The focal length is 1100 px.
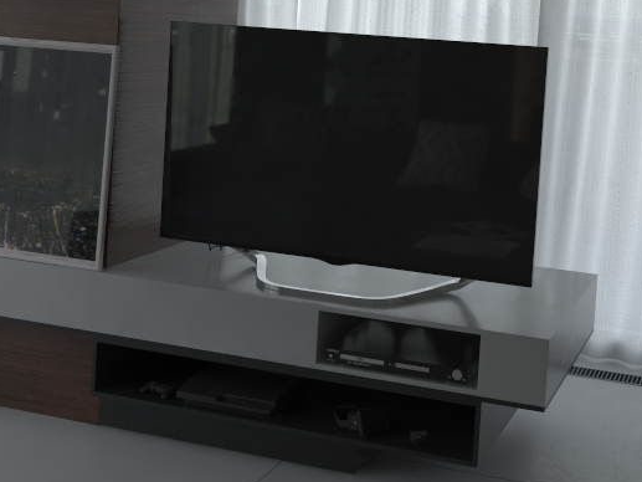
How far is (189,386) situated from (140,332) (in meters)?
0.22

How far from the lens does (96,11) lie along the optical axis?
3.45 metres

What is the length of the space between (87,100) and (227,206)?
0.55m

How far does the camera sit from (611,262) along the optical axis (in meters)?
4.40

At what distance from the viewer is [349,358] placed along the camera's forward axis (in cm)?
325

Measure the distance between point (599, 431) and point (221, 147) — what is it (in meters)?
1.58

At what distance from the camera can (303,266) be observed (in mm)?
3722

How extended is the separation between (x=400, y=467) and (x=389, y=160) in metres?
0.92

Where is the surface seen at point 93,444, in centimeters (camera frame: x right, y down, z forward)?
(-68, 60, 354)

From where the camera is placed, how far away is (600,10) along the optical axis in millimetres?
4298

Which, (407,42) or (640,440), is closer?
(407,42)

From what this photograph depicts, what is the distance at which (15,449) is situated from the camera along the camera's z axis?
3489mm

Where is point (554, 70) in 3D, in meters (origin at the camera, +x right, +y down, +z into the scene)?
(0.95, -0.69, 4.40)

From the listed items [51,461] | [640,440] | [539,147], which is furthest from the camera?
[640,440]

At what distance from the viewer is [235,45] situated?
3.45 m

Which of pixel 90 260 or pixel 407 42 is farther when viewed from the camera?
pixel 90 260

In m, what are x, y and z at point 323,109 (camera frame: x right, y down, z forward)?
(0.01, -0.40, 3.37)

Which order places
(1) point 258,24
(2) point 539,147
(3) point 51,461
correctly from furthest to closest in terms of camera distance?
(1) point 258,24, (3) point 51,461, (2) point 539,147

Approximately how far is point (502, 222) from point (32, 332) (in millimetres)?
1576

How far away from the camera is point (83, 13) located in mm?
3466

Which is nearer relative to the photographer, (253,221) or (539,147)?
(539,147)

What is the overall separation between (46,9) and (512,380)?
1.85m

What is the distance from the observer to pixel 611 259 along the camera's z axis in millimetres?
4394
